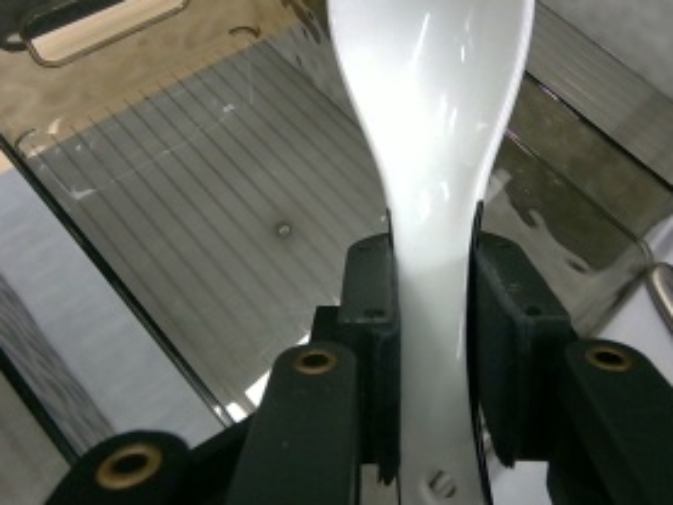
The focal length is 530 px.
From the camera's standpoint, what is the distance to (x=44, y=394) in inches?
6.64

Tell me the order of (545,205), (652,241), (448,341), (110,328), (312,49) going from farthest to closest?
(312,49)
(652,241)
(110,328)
(545,205)
(448,341)

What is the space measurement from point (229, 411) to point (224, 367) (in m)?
0.02

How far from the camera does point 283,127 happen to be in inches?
11.63

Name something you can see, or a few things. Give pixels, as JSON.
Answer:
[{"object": "white spoon", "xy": [423, 83]}]

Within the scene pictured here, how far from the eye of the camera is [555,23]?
352 millimetres

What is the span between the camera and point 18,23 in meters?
0.24

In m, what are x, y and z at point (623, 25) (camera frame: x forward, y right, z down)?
(0.323, 0.187, -0.148)

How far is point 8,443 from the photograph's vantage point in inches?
8.61

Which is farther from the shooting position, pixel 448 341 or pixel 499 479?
pixel 499 479

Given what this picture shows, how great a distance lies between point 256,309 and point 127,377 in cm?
6.0

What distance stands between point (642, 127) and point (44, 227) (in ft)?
1.12

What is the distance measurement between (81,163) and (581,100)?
293 millimetres

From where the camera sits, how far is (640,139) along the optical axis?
0.31 m

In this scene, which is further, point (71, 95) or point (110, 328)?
point (71, 95)

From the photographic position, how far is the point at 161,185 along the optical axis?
0.897ft

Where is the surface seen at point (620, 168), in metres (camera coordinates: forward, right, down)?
(0.214, 0.122, -0.036)

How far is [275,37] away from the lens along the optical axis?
1.042 ft
